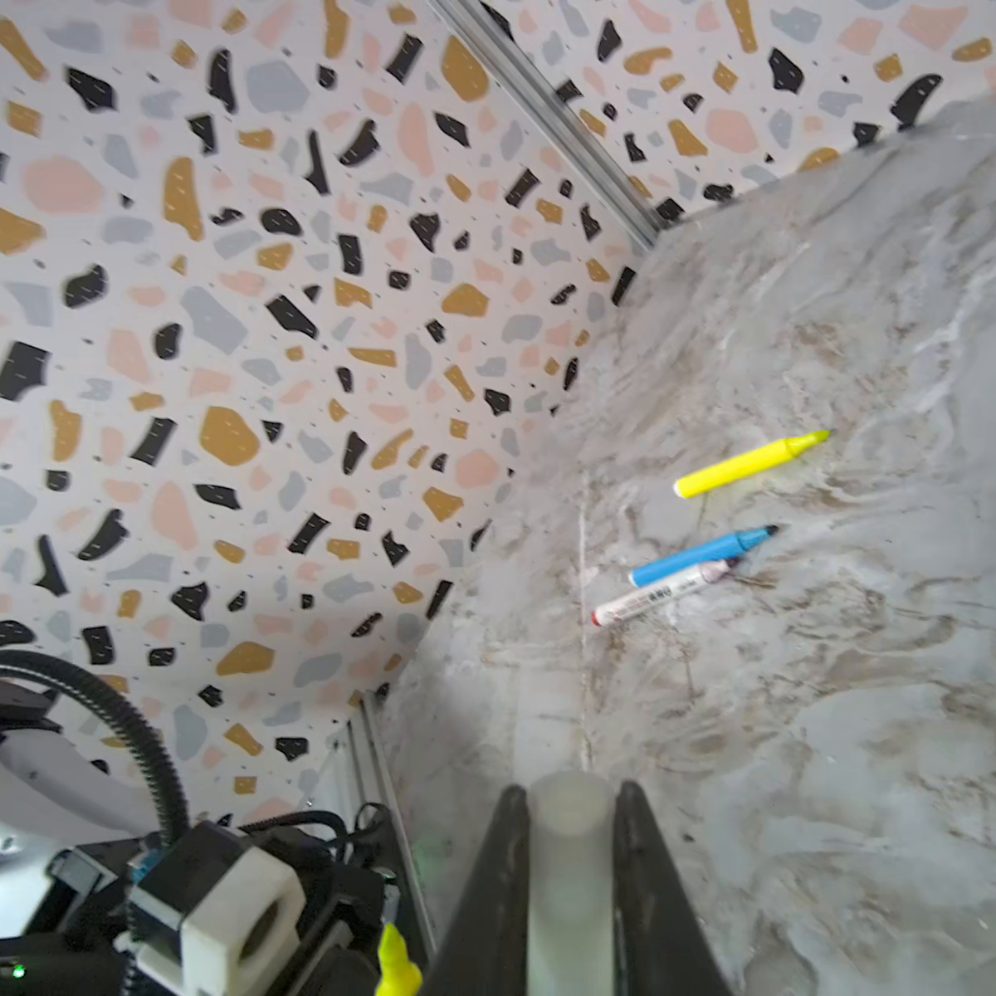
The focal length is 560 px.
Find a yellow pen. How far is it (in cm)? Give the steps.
Pixel: (779, 451)
Edges: (676, 490), (830, 433)
Apparent size = √((830 − 676)² + (490 − 433)²) = 164 px
Real size ≈ 11.8 cm
Distance = focal length × real size ÷ apparent size = 560 × 11.8 ÷ 164 = 40.3 cm
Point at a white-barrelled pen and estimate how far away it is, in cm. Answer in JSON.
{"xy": [675, 586], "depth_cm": 38.9}
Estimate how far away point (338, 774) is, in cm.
68.5
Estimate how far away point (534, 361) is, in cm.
78.8
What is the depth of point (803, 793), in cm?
27.3
